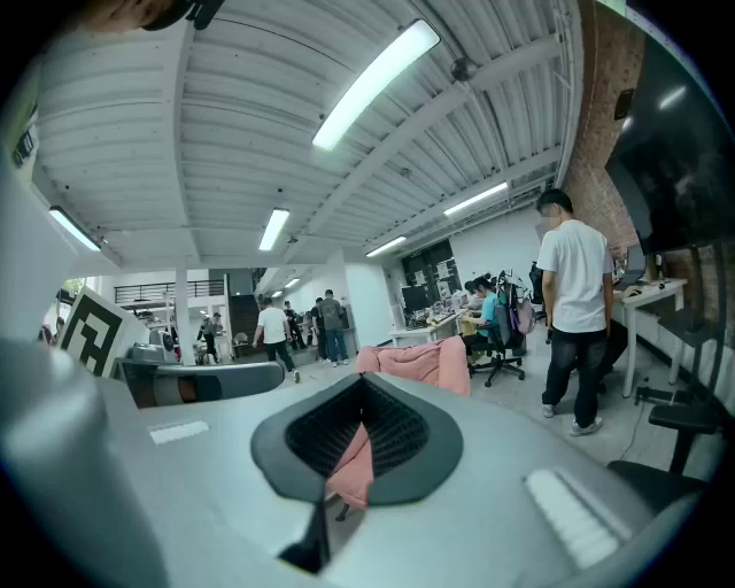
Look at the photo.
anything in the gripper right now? nothing that I can see
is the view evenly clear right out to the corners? No, the wide fisheye lens bends the scene and the corners go black.
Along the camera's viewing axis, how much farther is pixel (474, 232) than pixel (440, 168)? Roughly 1.91 m.
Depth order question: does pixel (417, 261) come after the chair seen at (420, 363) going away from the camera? Yes.
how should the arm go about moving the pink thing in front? Get a firm hold on its top edge and pull slowly, since it looks soft and padded.
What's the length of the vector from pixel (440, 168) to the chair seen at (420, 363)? The distance is about 2.82 m.
